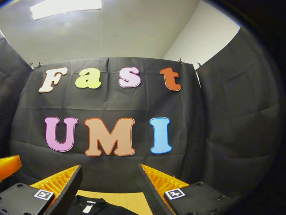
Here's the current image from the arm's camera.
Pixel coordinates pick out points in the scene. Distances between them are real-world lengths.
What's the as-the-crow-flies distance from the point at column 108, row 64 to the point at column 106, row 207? Around 130.1 cm
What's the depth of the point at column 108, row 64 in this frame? Around 106.4 cm
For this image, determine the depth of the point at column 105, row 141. Around 73.1 cm
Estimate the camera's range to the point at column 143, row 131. Around 82.4 cm
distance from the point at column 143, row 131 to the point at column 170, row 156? Around 29.7 cm
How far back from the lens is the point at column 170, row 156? Around 79.0 cm
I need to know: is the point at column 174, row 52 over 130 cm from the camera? Yes
